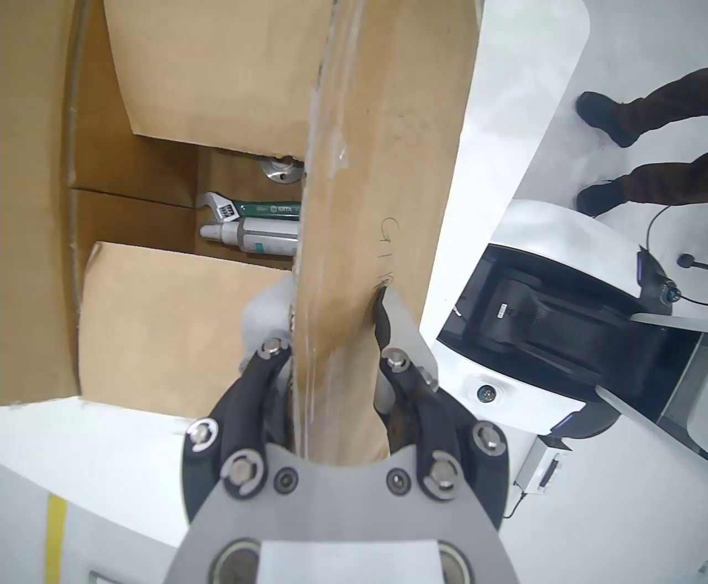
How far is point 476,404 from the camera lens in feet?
2.090

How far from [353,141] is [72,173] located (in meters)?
0.197

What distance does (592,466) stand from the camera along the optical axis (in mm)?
1126

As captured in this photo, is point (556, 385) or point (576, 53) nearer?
point (576, 53)

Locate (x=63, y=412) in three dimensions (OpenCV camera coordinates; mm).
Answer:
(-414, 172, 355)

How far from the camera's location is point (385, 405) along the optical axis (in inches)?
3.56

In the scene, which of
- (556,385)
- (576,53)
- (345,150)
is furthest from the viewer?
(556,385)

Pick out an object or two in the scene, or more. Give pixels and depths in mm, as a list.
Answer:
- green-handled wrench [242, 208]: 296 mm
- metal flange [279, 168]: 287 mm
- white tube [249, 235]: 285 mm

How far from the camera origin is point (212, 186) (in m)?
0.308

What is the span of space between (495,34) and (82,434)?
782 mm

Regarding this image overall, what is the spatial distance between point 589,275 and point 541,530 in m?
1.384

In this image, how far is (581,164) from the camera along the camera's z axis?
0.912 m

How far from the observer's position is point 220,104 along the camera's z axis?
188 mm

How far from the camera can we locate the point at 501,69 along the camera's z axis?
29.5 cm

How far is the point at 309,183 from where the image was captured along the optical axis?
0.091 meters

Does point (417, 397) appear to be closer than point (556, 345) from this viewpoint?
Yes

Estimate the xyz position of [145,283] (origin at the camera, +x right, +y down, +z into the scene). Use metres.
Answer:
(-0.146, -0.009, 0.188)

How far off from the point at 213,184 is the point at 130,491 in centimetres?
48.2
